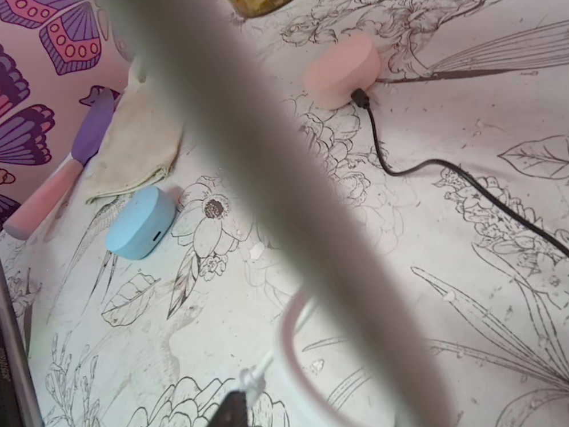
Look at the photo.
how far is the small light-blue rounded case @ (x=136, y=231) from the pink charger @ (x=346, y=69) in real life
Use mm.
Around 198 mm, point to point.
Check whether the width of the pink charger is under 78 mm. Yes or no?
Yes.
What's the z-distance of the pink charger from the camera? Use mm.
278 mm.
